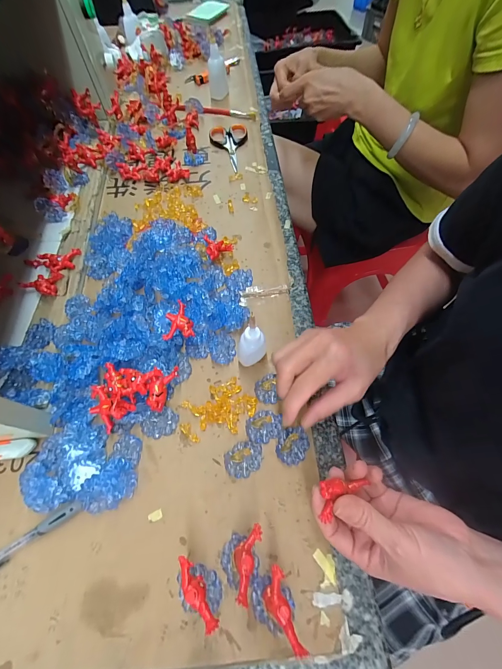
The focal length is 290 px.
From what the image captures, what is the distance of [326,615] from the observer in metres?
0.241

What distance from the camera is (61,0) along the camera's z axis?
1.375 feet

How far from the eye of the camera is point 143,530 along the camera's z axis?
0.271 metres

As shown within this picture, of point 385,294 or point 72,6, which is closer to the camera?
point 385,294

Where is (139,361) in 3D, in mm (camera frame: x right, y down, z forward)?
(-123, 30, 327)

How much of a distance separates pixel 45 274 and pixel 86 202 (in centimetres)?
13.8

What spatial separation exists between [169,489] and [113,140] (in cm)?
55.4

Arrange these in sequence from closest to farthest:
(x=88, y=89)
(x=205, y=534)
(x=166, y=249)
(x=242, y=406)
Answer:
(x=205, y=534) → (x=242, y=406) → (x=166, y=249) → (x=88, y=89)

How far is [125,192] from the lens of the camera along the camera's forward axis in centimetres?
48.2

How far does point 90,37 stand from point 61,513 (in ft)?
2.286

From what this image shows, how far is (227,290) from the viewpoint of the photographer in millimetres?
380

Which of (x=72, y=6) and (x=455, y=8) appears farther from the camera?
(x=72, y=6)

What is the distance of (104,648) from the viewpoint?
0.232 metres

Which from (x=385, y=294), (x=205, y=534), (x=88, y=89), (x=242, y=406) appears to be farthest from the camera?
(x=88, y=89)

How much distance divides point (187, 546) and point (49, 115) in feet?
2.136

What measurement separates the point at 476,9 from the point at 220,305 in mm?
477

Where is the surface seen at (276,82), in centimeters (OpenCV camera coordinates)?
(4.7, -47.0, 54.9)

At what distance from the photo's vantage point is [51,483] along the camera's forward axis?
0.910ft

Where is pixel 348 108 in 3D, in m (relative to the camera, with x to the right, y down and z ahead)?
(0.154, -0.358, 0.467)

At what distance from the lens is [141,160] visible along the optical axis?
511 millimetres

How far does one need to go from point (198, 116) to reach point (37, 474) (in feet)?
2.069

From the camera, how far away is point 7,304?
0.364 m

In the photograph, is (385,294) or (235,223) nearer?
(385,294)
